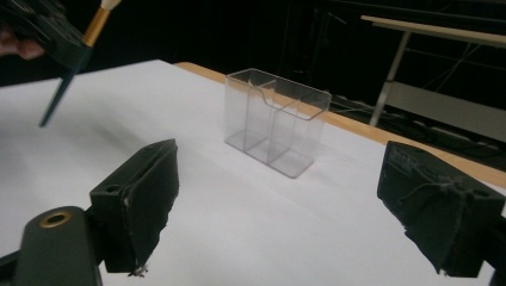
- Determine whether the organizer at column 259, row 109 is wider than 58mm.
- yes
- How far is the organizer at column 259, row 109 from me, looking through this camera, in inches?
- About 12.6in.
